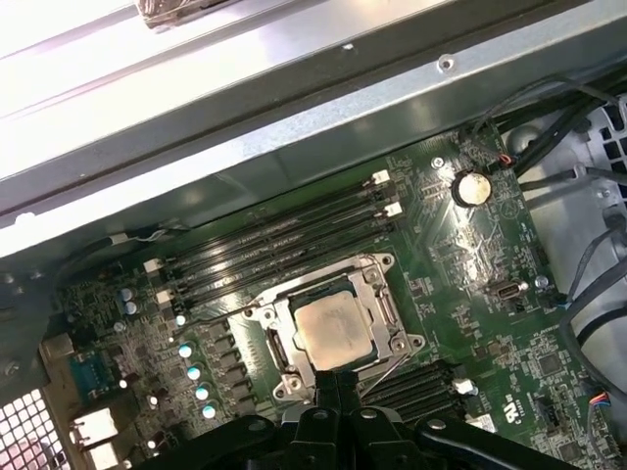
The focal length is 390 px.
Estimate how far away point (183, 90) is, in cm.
27.0
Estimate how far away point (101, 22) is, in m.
0.272
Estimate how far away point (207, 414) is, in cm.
24.2
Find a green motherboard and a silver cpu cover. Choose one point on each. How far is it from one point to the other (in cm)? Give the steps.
Green motherboard: pixel (468, 283), depth ≈ 24.6 cm
Silver cpu cover: pixel (329, 318), depth ≈ 23.9 cm
Gap across the image ≈ 9.1 cm
Depth gap = 24.6 − 23.9 = 0.7 cm
Total distance = √(gap across the image² + depth gap²) = √(9.1² + 0.7²) = 9.1 cm
